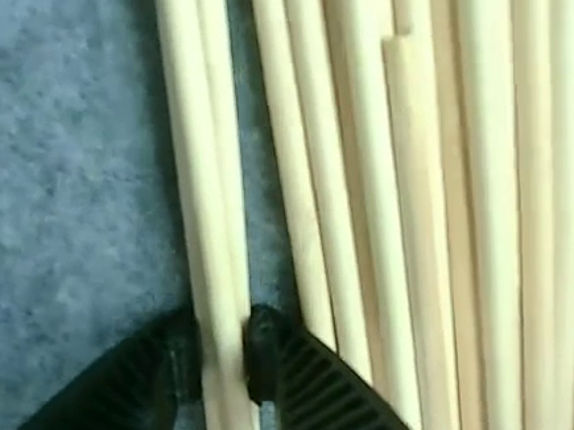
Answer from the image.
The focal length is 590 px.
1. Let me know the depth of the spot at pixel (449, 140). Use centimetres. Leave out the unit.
13.5
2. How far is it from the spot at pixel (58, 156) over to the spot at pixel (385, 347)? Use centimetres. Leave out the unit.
8.9
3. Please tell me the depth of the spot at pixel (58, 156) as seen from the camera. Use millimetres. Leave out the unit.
114
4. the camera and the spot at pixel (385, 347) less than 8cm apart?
no
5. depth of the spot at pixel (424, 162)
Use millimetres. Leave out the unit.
133
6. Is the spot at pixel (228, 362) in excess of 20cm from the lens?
no
